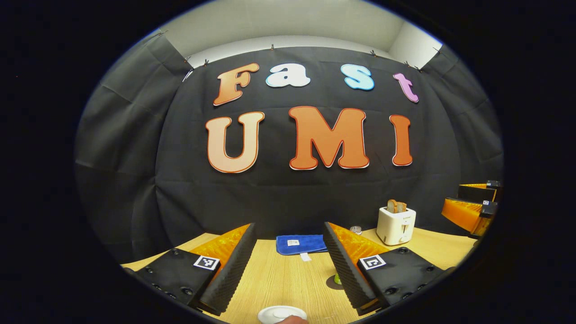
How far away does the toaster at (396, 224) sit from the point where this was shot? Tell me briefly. About 387mm from the camera.
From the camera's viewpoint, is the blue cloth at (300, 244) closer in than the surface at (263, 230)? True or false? true
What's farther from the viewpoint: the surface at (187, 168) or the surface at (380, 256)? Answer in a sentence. My answer is the surface at (187, 168).
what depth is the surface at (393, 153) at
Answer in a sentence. The surface at (393, 153) sits about 545mm away.
